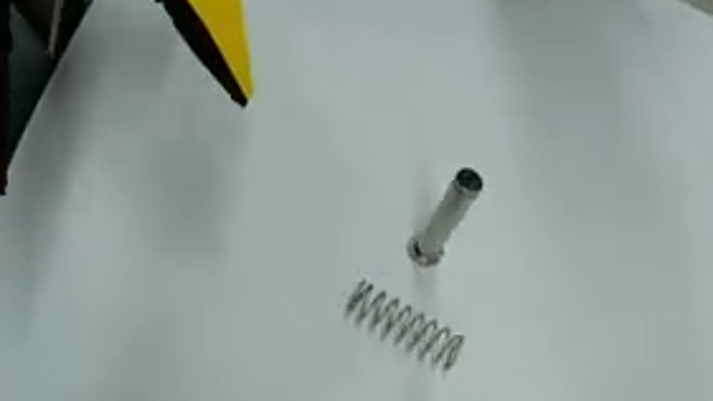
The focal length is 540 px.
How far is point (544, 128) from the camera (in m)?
0.299
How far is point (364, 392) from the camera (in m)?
0.215
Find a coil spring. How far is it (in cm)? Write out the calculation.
Position in the image: (435, 343)
Edge pixels: (350, 295), (458, 356)
Apparent size = √((458 - 350)² + (356 - 295)²) = 124 px
Actual size ≈ 5.5 cm
Depth = focal length · actual size / apparent size = 540 · 5.5 / 124 = 24.0 cm
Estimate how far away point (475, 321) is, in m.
0.235
